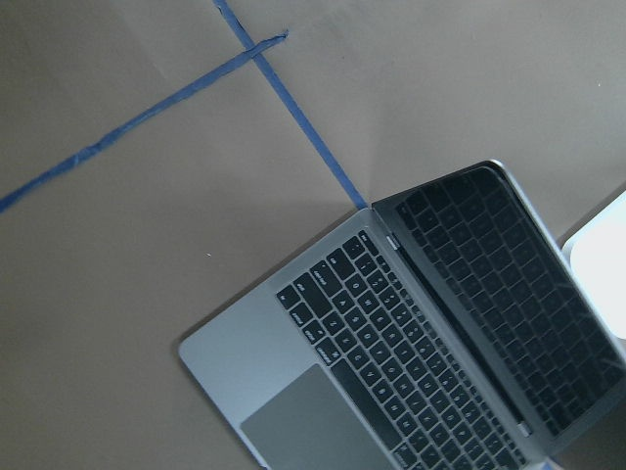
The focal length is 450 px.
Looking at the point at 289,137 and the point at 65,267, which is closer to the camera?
the point at 65,267

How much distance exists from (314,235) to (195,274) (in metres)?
0.111

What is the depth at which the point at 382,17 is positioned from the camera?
1.459ft

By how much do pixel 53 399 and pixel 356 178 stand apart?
316 mm

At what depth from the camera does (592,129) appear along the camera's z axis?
487 mm

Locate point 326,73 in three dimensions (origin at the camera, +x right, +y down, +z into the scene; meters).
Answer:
(0.012, -0.154, 0.429)

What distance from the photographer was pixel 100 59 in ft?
1.272

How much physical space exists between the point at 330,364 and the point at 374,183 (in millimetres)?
172

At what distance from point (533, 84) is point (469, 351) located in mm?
283

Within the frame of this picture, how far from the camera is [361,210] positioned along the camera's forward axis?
423 mm

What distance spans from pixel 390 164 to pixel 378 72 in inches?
3.52

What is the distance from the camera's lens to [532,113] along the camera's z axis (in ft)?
1.550

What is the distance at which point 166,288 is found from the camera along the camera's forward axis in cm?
38.6

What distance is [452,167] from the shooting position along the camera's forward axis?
449 millimetres

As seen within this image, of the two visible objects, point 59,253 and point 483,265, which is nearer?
point 59,253

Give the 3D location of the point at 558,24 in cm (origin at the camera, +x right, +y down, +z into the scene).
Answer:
(26.4, -22.9, 48.7)

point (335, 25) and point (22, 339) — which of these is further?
point (335, 25)

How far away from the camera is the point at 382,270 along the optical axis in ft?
1.392

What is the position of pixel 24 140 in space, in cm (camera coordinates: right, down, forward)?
(-23.6, -7.9, 37.1)

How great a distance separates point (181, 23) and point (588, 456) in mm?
572

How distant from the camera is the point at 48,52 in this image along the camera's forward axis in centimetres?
37.9
